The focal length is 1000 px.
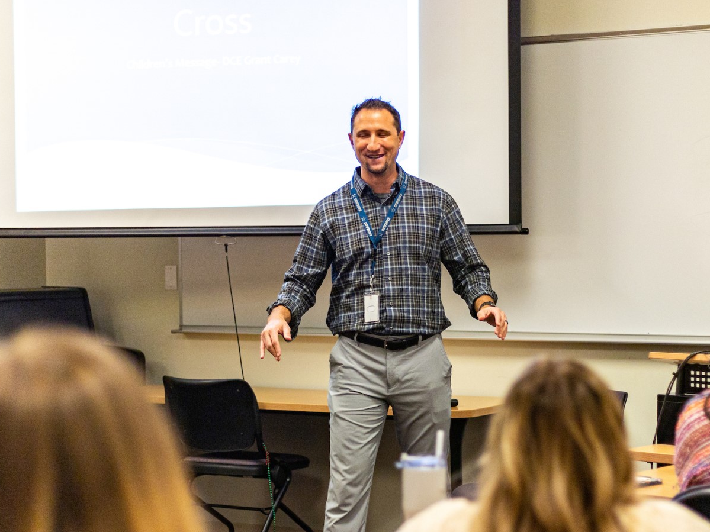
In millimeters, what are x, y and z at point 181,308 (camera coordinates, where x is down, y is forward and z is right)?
(204, 4877, -836)

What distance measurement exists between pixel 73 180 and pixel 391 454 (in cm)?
192

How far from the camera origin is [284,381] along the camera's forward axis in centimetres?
468

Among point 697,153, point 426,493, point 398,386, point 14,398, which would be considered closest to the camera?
point 14,398

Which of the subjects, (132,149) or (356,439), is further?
(132,149)

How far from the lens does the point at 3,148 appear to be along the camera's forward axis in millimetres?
4767

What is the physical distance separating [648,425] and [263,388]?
1751 mm

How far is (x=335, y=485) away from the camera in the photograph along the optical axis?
11.0 ft

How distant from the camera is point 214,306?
15.7 ft

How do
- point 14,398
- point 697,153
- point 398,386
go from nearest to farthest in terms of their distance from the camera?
point 14,398 → point 398,386 → point 697,153

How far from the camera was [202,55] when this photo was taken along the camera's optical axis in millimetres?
4439

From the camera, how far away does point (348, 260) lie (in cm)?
344

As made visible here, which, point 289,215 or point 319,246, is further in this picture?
point 289,215

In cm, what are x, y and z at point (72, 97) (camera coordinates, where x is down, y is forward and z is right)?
(-76, 465, -128)

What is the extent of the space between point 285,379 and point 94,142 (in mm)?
1387

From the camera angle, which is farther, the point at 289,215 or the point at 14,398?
the point at 289,215

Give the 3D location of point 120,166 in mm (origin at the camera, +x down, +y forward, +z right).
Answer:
(-446, 4570, -1051)

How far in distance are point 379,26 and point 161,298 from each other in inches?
68.7

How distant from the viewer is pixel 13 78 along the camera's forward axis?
474cm

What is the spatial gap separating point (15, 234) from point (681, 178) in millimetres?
2958

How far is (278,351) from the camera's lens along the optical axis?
3.15m

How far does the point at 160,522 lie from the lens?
71 cm

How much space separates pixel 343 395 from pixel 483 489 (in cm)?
220
